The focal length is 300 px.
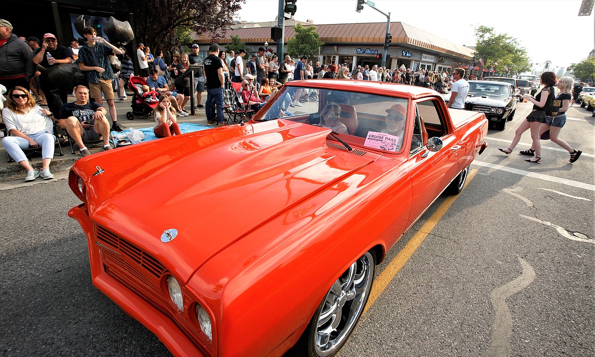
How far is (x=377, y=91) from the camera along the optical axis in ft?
9.43

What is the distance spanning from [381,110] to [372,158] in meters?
0.62

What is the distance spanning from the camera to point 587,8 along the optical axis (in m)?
15.5

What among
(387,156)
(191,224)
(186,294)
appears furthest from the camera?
(387,156)

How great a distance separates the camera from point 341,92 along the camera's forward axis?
3.01 m

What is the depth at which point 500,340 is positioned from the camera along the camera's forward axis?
6.97ft

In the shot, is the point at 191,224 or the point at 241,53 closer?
the point at 191,224

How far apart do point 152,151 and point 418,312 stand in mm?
2396

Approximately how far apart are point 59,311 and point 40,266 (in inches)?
25.8

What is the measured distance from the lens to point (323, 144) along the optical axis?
262 cm

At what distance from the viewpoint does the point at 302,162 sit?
2.26 metres

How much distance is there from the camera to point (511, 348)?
207cm

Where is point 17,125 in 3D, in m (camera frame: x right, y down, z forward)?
(-4.03, -0.76, 4.37)

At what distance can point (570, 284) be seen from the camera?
9.06 ft

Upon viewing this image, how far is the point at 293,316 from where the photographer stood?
1.40 metres

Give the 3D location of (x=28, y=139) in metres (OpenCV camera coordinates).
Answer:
(-3.87, -0.56, 4.37)

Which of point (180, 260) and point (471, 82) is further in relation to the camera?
point (471, 82)

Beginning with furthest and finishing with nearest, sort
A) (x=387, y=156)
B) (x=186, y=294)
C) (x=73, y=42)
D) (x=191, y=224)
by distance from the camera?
(x=73, y=42) → (x=387, y=156) → (x=191, y=224) → (x=186, y=294)

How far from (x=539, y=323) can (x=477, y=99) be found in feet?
31.4

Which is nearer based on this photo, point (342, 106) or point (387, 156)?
point (387, 156)

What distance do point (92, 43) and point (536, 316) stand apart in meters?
7.52

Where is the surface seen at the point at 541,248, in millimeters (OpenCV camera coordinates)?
(2641, 760, 3295)

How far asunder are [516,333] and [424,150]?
154 centimetres
